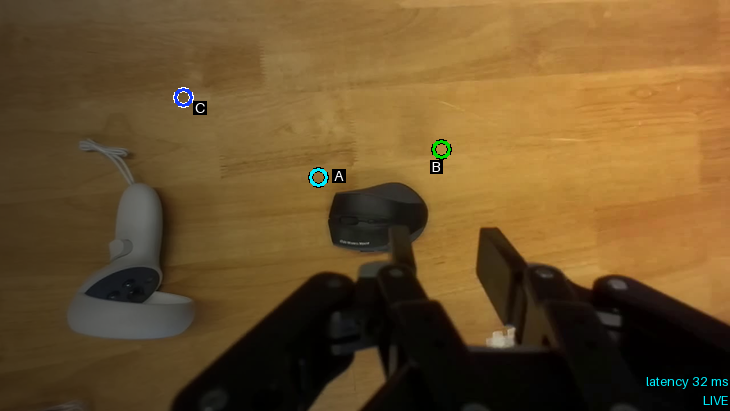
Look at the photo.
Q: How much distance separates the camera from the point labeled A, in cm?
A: 42.5 cm
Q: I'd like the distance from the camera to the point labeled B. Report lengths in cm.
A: 44.6 cm
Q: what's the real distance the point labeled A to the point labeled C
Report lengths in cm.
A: 14.7 cm
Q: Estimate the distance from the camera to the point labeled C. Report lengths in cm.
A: 39.4 cm
